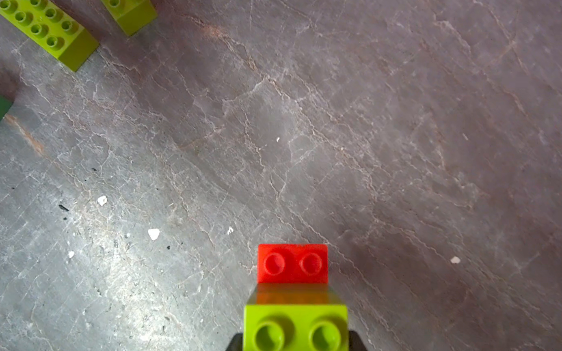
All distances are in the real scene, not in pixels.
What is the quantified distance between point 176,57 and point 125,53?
43mm

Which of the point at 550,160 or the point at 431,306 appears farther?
the point at 550,160

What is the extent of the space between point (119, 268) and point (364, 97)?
238mm

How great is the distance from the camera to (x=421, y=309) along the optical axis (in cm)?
20.4

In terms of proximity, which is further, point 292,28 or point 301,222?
point 292,28

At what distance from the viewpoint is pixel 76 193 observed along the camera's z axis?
22.3 cm

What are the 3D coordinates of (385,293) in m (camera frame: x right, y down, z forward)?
(0.083, 0.088, 0.207)

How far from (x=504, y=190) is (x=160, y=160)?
0.288 metres

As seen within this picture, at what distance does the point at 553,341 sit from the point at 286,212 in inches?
9.10

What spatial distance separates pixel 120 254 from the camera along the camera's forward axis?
21.3cm

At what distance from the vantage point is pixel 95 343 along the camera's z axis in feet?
0.657

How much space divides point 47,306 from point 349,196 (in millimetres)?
244

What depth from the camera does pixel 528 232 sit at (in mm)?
216

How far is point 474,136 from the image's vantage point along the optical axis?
0.233 meters

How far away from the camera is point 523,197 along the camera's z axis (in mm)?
222

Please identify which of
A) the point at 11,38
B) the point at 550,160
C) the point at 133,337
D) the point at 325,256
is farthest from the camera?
the point at 11,38

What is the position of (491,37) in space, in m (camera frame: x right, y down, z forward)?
(0.193, -0.117, 0.252)

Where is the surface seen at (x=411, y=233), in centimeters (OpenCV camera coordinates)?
(10.7, 4.4, 21.6)

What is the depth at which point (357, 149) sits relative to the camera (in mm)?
230

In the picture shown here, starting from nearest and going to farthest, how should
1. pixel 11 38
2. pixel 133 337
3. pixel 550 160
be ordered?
pixel 133 337 < pixel 550 160 < pixel 11 38

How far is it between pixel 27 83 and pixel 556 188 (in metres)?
0.453

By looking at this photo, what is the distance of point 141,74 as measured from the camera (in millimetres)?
243

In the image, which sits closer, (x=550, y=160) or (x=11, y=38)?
(x=550, y=160)
